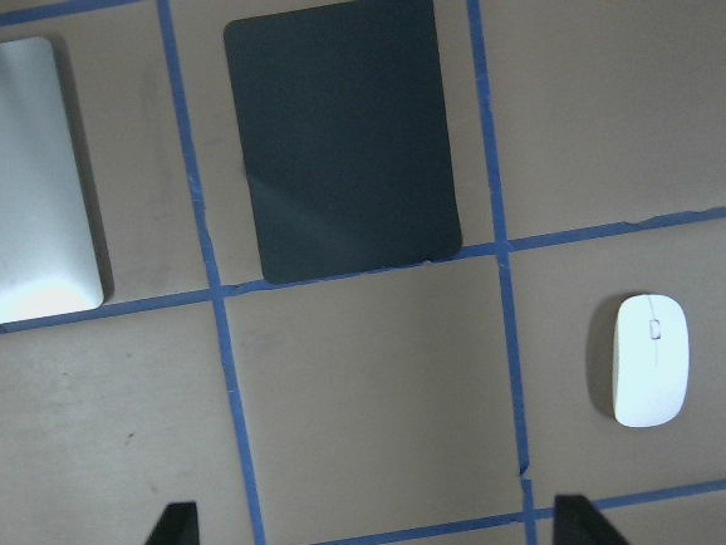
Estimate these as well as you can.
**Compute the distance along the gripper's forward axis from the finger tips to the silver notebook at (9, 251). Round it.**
32 cm in the pointing direction.

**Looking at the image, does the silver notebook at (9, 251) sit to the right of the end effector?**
nope

